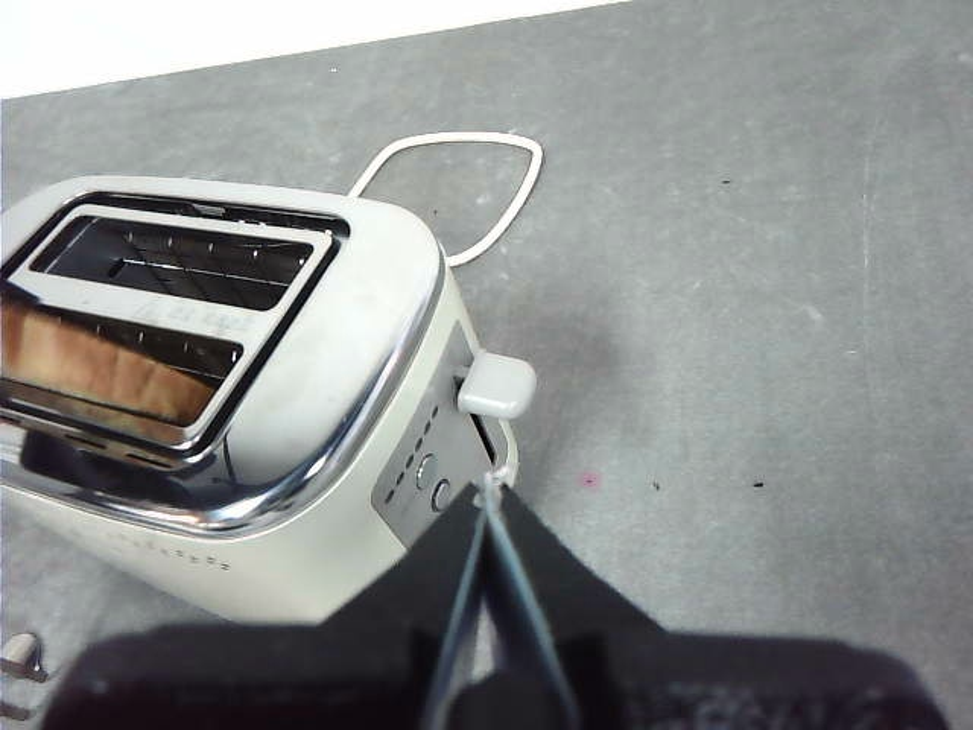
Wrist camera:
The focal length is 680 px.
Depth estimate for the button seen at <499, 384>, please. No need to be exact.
approx. 28 cm

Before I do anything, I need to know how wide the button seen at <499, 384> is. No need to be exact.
approx. 3 cm

